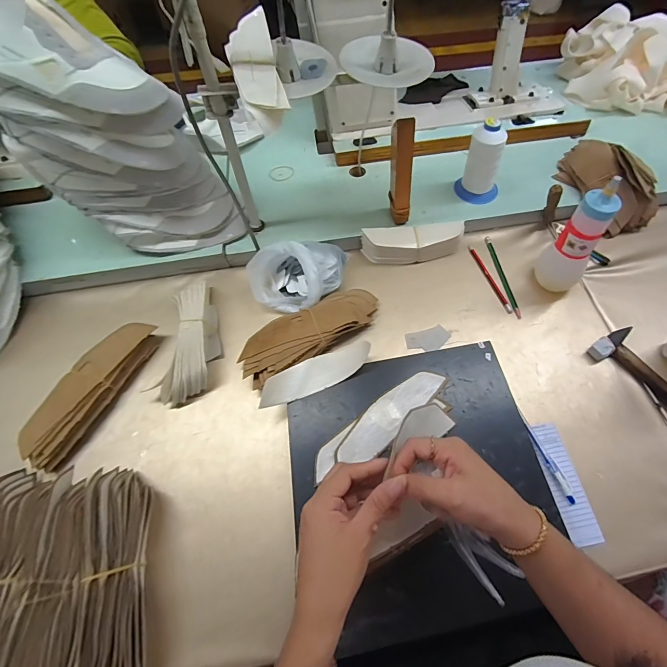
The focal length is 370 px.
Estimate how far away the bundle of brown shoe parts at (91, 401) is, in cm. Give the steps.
Edges: (144, 323), (28, 466)
Physical size parallel to the image plane ~ 25.6 cm
Size in pixels = sqrt((144 - 28)**2 + (466 - 323)**2) = 184 px
Distance = focal length * physical size / size in pixels = 370 * 25.6 / 184 = 51.5 cm
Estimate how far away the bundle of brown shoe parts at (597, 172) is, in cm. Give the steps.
Edges: (573, 146), (646, 226)
Physical size parallel to the image plane ~ 20.0 cm
Size in pixels = sqrt((646 - 573)**2 + (226 - 146)**2) = 108 px
Distance = focal length * physical size / size in pixels = 370 * 20.0 / 108 = 68.5 cm
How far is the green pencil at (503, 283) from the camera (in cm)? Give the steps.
Edges: (485, 237), (520, 319)
Physical size parallel to the image plane ~ 15.2 cm
Size in pixels = sqrt((520 - 485)**2 + (319 - 237)**2) = 89 px
Distance = focal length * physical size / size in pixels = 370 * 15.2 / 89 = 63.2 cm
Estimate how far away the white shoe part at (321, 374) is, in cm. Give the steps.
Edges: (260, 397), (369, 353)
Physical size parallel to the image plane ~ 15.8 cm
Size in pixels = sqrt((369 - 260)**2 + (397 - 353)**2) = 118 px
Distance = focal length * physical size / size in pixels = 370 * 15.8 / 118 = 49.5 cm
